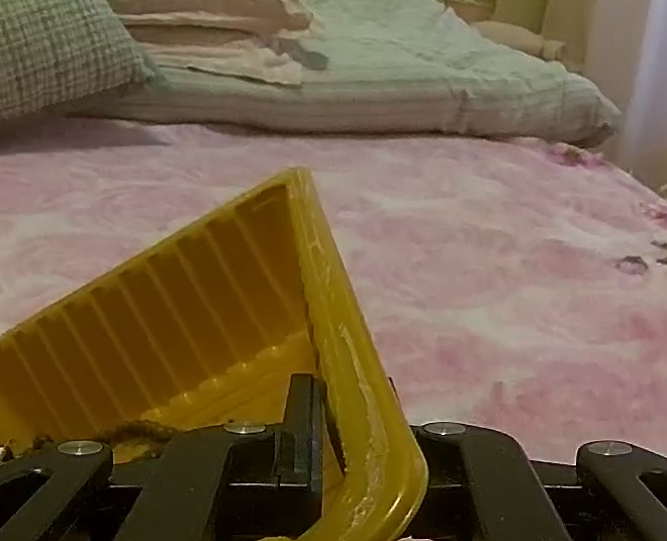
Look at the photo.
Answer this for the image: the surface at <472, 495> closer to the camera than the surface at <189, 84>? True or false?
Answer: true
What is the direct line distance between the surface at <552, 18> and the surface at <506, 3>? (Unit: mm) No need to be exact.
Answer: 169 millimetres
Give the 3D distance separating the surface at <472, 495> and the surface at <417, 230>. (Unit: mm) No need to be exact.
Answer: 638 millimetres
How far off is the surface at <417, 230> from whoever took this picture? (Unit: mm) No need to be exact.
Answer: 714 millimetres
